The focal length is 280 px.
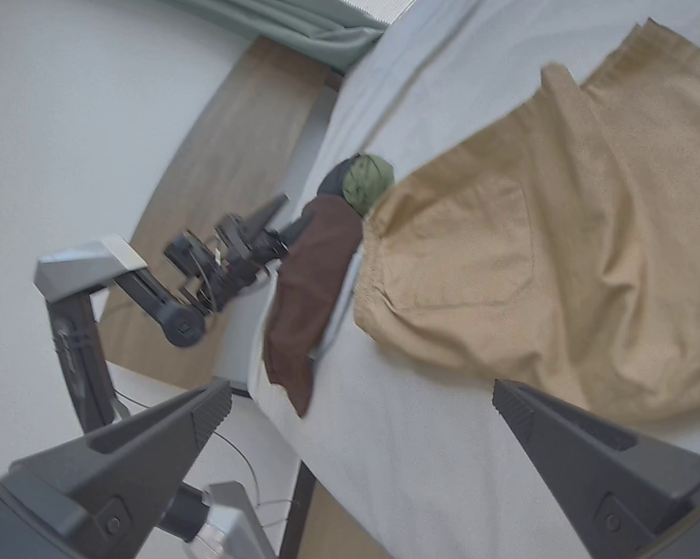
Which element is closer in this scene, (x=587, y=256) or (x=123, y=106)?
(x=587, y=256)

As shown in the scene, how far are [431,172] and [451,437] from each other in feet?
0.865

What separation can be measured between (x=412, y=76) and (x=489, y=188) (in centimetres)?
43.2

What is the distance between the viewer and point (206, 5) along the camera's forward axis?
80.8 centimetres

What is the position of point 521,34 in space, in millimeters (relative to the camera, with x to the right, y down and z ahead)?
(238, -331, 262)

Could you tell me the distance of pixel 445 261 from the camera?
0.273m

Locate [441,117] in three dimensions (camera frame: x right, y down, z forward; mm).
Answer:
(143, -248, 382)

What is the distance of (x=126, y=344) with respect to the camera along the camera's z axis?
73.4 centimetres

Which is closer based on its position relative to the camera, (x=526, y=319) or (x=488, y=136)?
(x=526, y=319)

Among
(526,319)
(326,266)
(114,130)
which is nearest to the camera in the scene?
(526,319)

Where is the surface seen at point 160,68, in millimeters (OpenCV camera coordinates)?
(-799, -840, 842)

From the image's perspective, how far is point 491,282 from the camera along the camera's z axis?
22.0 centimetres

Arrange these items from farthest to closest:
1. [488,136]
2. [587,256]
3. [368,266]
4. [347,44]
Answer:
[347,44]
[368,266]
[488,136]
[587,256]

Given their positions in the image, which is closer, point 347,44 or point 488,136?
point 488,136

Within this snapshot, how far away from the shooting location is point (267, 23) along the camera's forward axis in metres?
0.899

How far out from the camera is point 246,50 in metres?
0.981

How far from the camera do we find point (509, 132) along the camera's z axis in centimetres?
21.2

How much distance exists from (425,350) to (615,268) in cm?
16.5

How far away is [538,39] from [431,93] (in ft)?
0.724

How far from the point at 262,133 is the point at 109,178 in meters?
0.590

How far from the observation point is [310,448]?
428 millimetres

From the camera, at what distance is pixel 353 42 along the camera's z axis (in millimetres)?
946

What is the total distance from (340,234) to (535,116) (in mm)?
370
